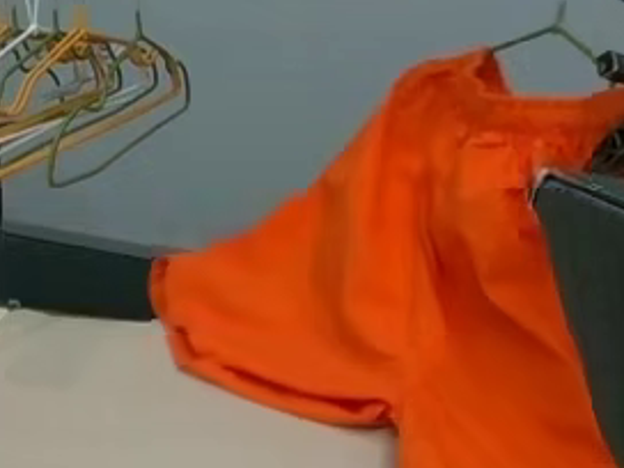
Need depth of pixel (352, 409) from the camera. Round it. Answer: The distance from the camera to pixel (352, 409) is 62 cm.
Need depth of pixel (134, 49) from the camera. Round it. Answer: The distance from the camera to pixel (134, 49) is 75 cm.
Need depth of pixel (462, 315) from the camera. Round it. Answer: The distance from the camera to pixel (462, 315) is 61 cm.
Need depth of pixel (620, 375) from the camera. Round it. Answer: The distance from the camera to pixel (620, 375) is 10 cm.
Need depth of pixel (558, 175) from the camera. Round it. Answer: The distance from the camera to pixel (558, 175) is 11 cm.
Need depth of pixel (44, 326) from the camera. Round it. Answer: The distance from the camera to pixel (44, 326) is 71 cm.
